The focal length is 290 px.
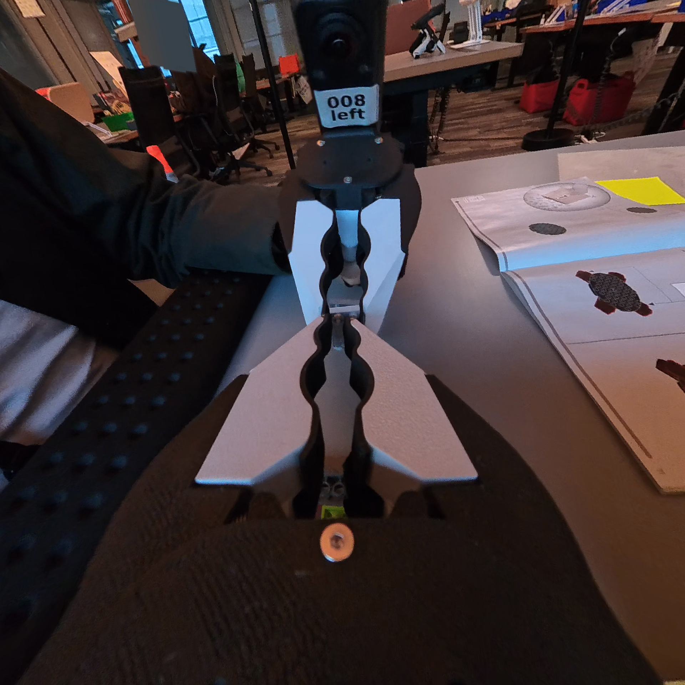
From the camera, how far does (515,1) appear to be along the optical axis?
448.4 centimetres

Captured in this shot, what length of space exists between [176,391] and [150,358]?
0.168 ft

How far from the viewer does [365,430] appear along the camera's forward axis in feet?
0.25

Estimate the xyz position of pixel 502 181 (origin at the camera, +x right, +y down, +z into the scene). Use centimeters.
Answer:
(23.5, -23.7, 42.4)

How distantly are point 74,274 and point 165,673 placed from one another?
380mm

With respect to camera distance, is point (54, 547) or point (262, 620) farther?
point (54, 547)

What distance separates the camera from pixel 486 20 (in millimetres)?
4549

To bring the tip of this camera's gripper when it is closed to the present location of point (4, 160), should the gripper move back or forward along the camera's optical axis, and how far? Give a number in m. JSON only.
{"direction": "forward", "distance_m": 0.104}

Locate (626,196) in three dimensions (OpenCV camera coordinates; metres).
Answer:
(0.333, -0.171, 0.336)

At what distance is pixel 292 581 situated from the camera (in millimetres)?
46

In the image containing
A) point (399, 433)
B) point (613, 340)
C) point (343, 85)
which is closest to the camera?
point (399, 433)

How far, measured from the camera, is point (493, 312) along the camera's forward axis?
24.1cm

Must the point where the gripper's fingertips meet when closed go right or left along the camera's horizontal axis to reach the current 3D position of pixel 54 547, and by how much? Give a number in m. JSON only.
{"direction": "left", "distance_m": 0.144}

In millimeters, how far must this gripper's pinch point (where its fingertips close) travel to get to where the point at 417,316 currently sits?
120

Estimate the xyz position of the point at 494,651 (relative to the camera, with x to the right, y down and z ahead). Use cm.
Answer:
(2.1, 4.2, 3.9)

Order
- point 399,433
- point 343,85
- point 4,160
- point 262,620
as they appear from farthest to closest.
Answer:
point 4,160, point 343,85, point 399,433, point 262,620

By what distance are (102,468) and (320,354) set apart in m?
0.17

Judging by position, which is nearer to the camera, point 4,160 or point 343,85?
point 343,85

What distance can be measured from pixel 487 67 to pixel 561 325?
166.8 cm

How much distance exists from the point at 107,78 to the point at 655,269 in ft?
22.17

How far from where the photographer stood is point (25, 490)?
6.69 inches

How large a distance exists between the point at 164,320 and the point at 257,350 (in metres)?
0.10

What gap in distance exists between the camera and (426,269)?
299mm

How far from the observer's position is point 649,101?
2894mm

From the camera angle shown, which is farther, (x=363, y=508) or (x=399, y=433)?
(x=363, y=508)

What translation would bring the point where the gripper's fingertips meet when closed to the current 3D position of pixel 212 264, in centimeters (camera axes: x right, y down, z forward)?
(-14.5, -7.5, 17.2)

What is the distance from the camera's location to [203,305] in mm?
280
